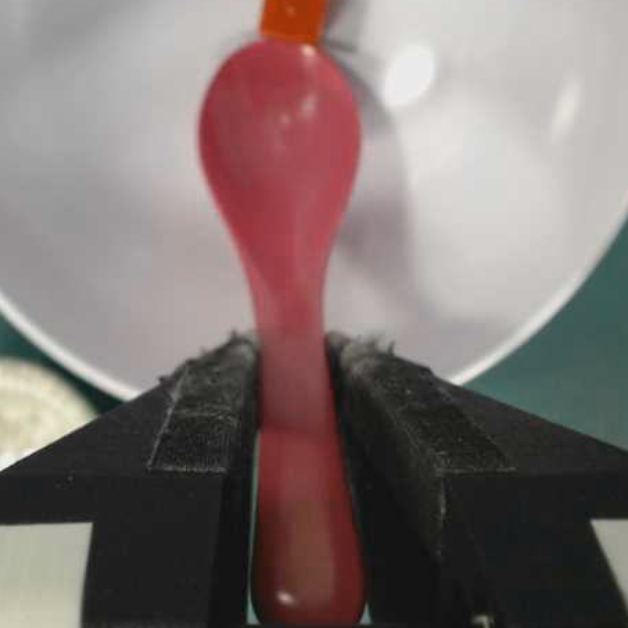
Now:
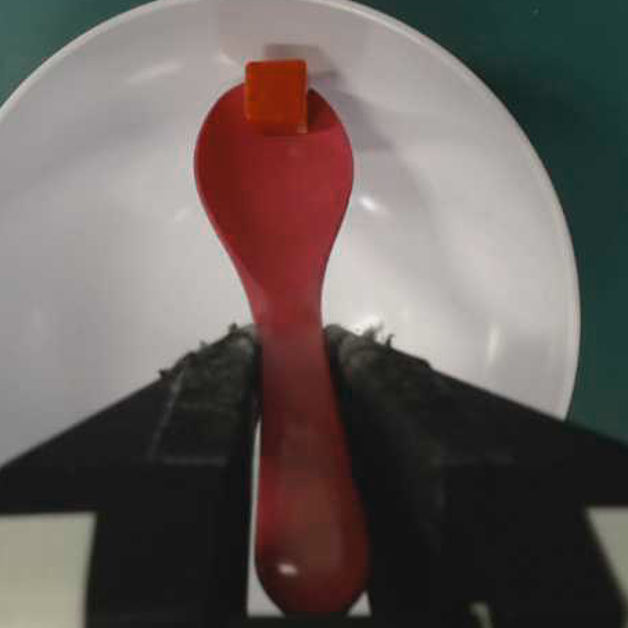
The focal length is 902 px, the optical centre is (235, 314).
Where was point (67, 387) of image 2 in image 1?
[56, 128]
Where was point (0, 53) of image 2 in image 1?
out of view
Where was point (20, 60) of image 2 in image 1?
out of view
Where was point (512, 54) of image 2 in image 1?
out of view
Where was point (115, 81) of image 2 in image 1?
out of view
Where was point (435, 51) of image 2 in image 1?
out of view
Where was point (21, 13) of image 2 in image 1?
out of view
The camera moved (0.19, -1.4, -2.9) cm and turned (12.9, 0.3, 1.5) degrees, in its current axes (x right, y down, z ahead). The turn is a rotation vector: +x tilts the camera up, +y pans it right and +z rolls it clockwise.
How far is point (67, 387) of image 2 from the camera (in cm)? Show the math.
In image 1: (56, 128)
Lens distortion: small
With the camera's turn undone = (56, 128) rotated by (-12.9, -0.3, -1.5) degrees = (53, 338)
Parallax in y = 338 - 387 = -49 px
Pixels from centre = 338 - 314 = 24 px
Depth = (focal length × move down - pixels from centre × move ahead) / parallax = (902 × (-1.4) - 24 × (-2.9)) / (-49) = (-1262.8 - (-69.6)) / (-49) = -1193.2 / (-49) = 24.4 cm
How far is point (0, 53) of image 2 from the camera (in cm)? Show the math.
In image 1: out of view, so can't triangulate
Depth by eye ≈ 28.0 cm
